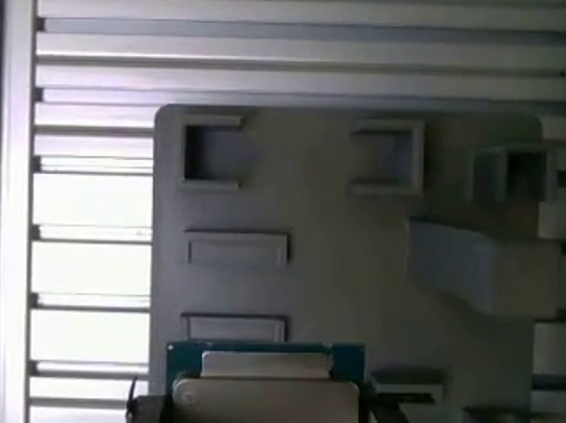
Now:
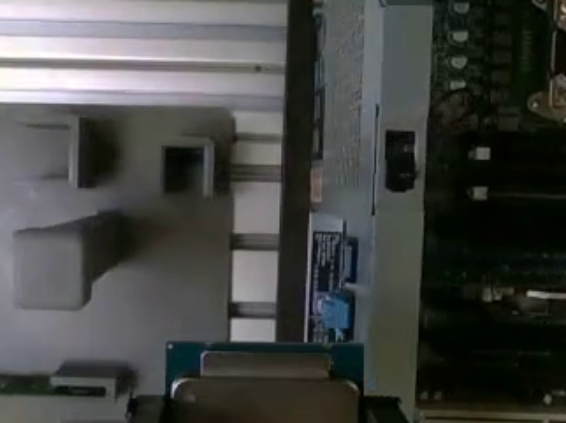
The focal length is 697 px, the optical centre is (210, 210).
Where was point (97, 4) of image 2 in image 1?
[406, 9]
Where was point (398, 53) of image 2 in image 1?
out of view
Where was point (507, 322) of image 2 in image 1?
out of view
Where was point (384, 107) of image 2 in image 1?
out of view
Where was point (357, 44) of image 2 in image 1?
out of view
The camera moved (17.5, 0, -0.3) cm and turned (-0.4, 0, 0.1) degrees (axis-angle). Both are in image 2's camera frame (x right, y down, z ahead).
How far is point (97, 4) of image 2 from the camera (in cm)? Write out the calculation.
Match in image 1: (406, 9)
Lens distortion: small
Without the rotation = (406, 9) rotated by (0.4, 0, -0.1) degrees = (406, 3)
Shift in x = 406 - 97 = 309 px
Pixels from centre = 406 - 210 = 196 px
Depth = (focal length * move right - pixels from centre * move ahead) / shift = (697 * 17.5 - 196 * (-0.3)) / 309 = (12197.5 - (-58.8)) / 309 = 12256.3 / 309 = 39.7 cm
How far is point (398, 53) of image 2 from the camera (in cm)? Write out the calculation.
Match in image 1: out of view, so can't triangulate
Depth by eye ≈ 22.2 cm
